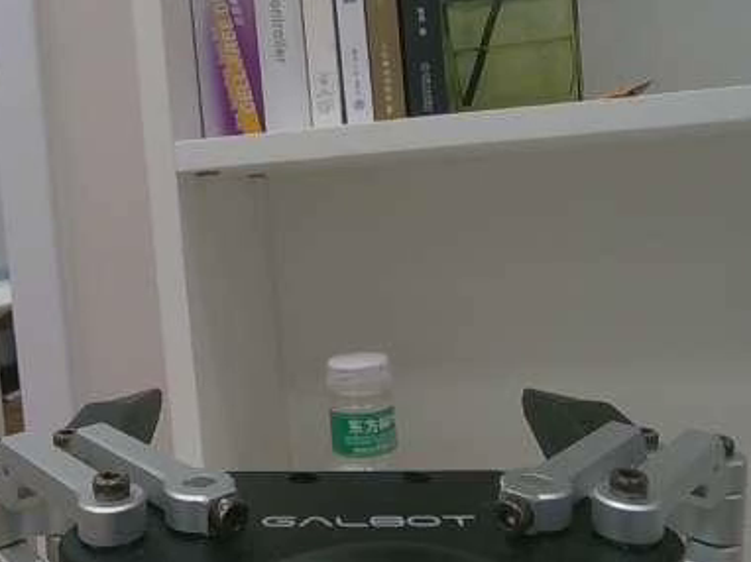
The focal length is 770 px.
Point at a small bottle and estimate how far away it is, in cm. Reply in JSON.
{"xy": [360, 378], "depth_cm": 46.7}
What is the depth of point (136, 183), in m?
0.726
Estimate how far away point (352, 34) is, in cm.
48.9
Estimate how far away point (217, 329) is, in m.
0.515
